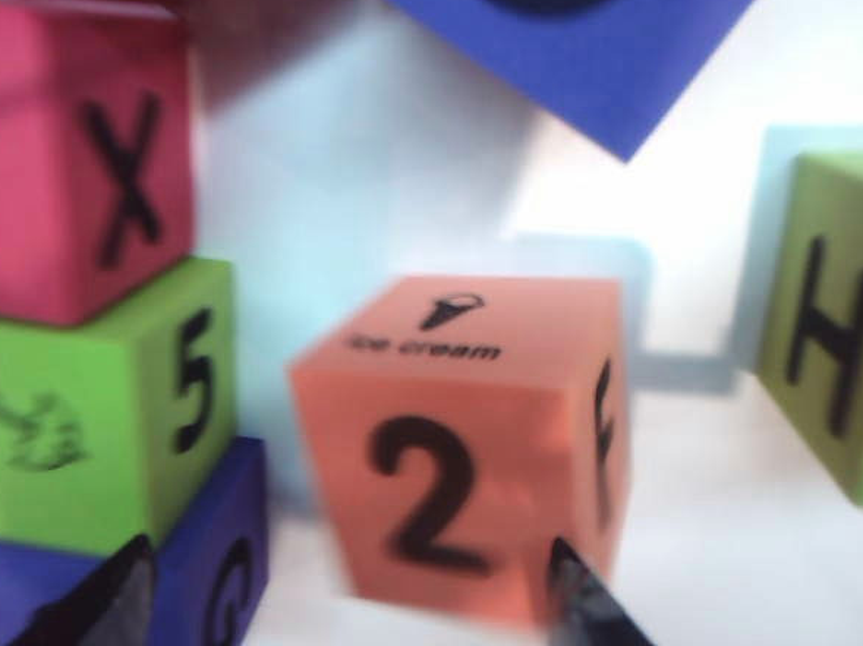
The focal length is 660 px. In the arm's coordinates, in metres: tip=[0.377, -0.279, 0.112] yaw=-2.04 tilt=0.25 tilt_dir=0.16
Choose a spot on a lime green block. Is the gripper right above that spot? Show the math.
Lime green block: at (815, 346)
Spot straight below the gripper: (378, 477)
Gap right in the image ≈ 0.076 m
Gap up in the image ≈ 0.022 m
Image right, in the arm's axes = (cos(yaw), sin(yaw)) = (cos(-2.04), sin(-2.04)) = (-0.452, -0.892)
Image up, in the arm's axes = (-sin(yaw), cos(yaw)) = (0.892, -0.452)
Move = gap right × image right + gap up × image up = 0.076 × (-0.452, -0.892) + 0.022 × (0.892, -0.452) = (-0.015, -0.078) m
Target = tip + move = (0.377, -0.279) + (-0.015, -0.078) = (0.362, -0.357) m
Distance to move = √((-0.015)² + (-0.078)²) = 0.079 m
Lined up (within 0.02 m)? 0.079 ≥ 0.02, so no
